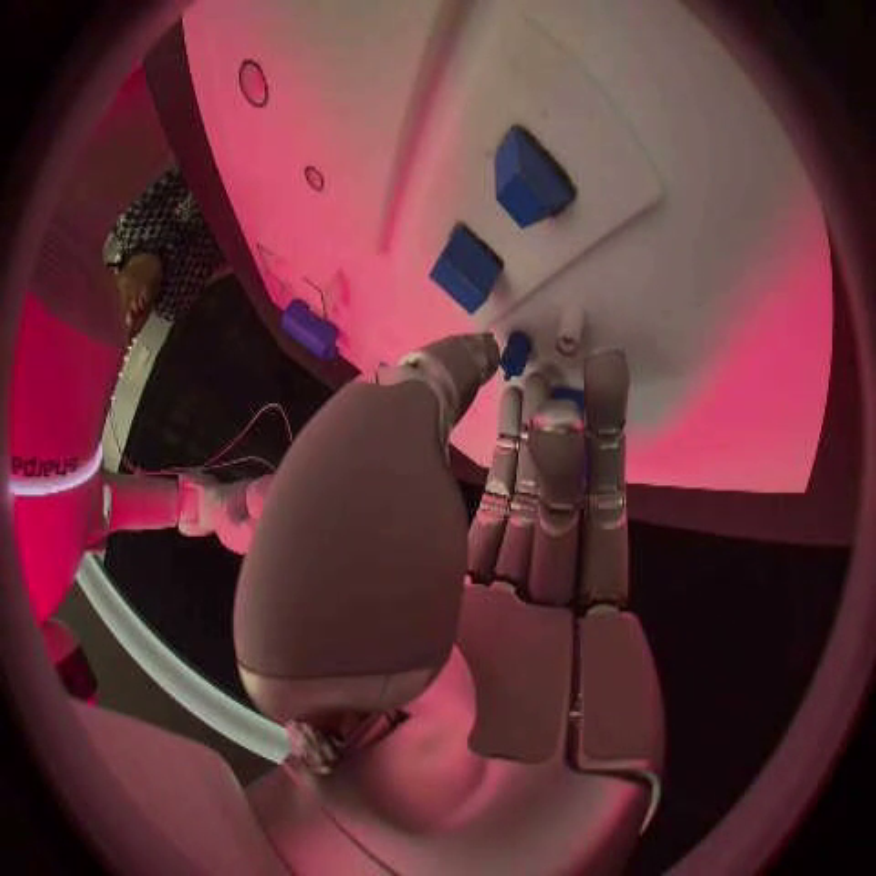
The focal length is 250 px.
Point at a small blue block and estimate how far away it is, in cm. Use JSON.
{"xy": [466, 269], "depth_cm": 7.8}
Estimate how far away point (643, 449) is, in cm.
12.8
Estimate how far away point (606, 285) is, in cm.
7.2
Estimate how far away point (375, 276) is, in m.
0.139
